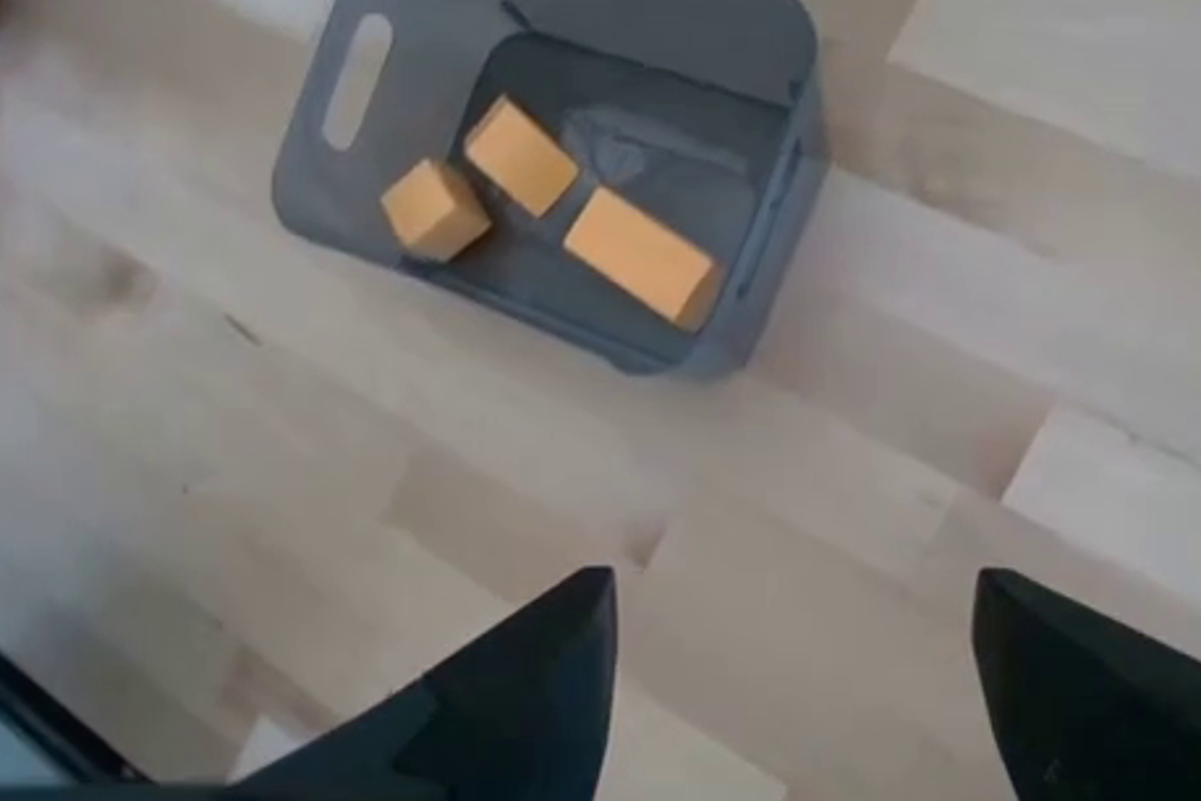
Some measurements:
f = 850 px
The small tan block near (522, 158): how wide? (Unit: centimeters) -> Around 3.0 centimeters across.
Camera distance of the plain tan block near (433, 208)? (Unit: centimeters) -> I'd say 36.9 centimeters.
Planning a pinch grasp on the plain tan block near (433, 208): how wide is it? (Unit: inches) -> Close to 1.5 inches.
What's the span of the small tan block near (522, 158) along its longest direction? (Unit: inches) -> 1.8 inches.
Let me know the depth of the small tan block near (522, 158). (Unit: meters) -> That's 0.376 meters.
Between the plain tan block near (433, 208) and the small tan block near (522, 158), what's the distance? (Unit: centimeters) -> Somewhere around 4.5 centimeters.
